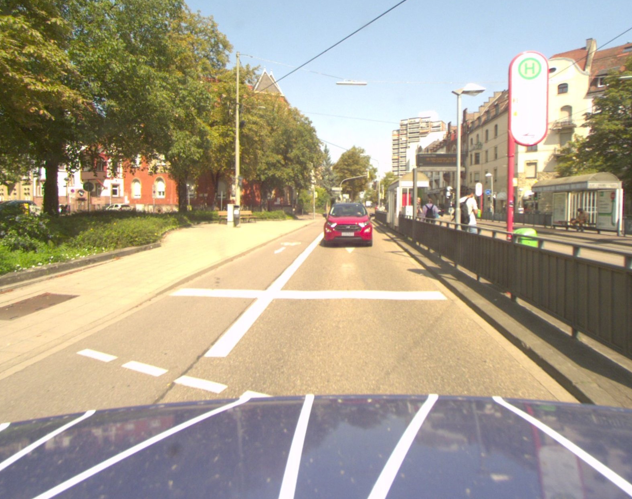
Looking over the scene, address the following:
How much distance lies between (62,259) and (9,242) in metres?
1.12

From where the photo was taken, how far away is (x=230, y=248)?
1260 cm

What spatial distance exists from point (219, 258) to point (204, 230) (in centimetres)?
878

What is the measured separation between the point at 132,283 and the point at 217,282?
5.42ft

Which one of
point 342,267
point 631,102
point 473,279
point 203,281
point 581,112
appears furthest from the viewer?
point 581,112

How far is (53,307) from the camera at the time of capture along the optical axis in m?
5.97

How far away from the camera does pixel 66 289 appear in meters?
6.86

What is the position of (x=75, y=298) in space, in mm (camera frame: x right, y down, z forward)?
(-4171, 833, 6346)

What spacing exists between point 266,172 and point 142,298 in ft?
86.1

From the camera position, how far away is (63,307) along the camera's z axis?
595 centimetres

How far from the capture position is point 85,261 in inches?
340

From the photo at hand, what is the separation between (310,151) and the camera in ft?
110

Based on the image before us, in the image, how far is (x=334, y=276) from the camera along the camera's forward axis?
30.8 feet

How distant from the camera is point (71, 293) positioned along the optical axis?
6.63 metres

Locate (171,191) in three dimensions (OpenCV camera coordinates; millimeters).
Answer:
(-17599, -7087, 43329)

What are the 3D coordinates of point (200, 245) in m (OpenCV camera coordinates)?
(-4.14, -0.17, 12.92)

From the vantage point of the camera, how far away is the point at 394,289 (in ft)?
26.3

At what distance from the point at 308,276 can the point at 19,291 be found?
19.3 feet

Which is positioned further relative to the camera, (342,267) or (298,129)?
(298,129)

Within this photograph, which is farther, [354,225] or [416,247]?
[354,225]

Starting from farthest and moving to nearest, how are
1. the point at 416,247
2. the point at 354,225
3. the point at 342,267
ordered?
the point at 354,225, the point at 416,247, the point at 342,267

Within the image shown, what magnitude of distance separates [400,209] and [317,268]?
803 cm

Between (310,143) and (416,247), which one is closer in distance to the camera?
(416,247)
